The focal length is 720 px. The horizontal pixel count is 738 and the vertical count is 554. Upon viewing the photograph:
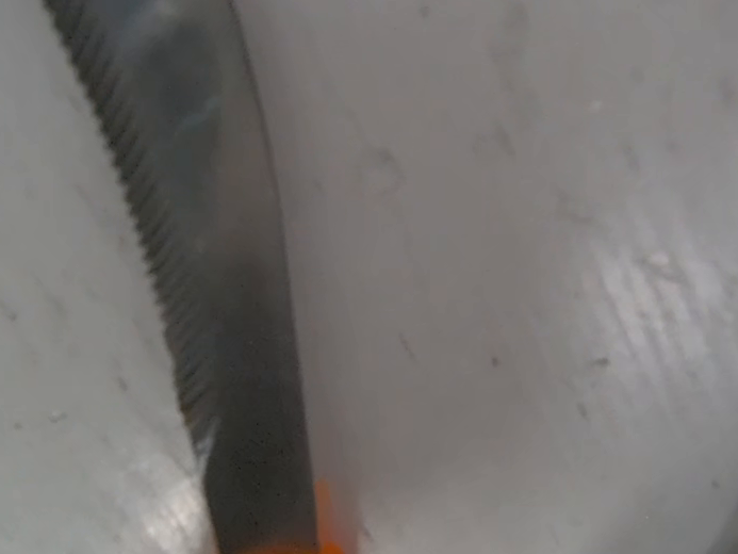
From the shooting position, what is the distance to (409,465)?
3.12 inches

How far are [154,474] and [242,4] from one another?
0.159 ft

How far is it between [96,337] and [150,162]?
0.020 m

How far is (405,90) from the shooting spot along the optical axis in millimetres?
64

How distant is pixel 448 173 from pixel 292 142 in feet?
0.048

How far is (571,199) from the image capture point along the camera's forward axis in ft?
0.227

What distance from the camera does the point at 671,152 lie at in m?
0.068

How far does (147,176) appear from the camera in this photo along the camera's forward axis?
65mm

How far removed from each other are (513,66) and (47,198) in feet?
0.146

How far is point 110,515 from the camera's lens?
81 mm

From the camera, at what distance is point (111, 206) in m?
0.067

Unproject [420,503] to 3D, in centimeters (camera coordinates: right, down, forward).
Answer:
(0.6, 2.4, 8.1)

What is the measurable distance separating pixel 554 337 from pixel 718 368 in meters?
0.017

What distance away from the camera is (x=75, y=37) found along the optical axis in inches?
2.38

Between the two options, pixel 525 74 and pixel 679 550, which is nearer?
pixel 525 74

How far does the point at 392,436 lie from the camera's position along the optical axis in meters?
0.078

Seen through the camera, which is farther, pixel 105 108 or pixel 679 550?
pixel 679 550

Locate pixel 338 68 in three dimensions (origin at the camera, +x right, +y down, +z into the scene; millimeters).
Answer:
(-3, -17, 63)

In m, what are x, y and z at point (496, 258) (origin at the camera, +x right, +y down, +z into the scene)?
(0.012, -0.001, 0.071)
